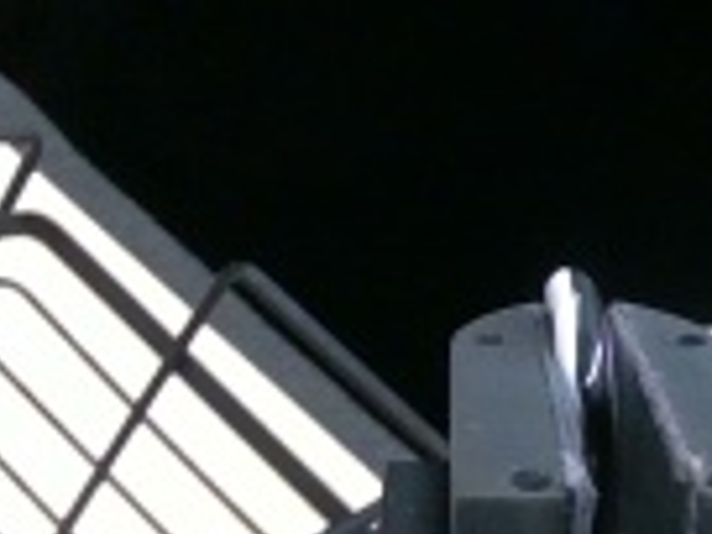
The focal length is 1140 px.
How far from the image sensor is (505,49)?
124.5 cm

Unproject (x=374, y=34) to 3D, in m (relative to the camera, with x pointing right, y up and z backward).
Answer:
(0.026, 0.266, -1.328)

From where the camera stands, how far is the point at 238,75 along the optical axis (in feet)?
4.702

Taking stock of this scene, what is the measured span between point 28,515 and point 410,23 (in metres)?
1.020

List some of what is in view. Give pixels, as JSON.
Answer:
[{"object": "spoon", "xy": [573, 337]}]

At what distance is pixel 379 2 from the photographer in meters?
1.320

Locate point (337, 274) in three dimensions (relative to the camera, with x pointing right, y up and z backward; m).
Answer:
(-0.017, -0.011, -1.394)

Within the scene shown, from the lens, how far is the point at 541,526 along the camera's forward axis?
0.077 meters

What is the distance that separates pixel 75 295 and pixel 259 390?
0.267ft

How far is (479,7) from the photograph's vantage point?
1257mm

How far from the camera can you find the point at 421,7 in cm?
129.3

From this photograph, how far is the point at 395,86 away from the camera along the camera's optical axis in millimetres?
1322

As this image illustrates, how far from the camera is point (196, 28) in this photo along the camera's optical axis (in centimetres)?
145.7
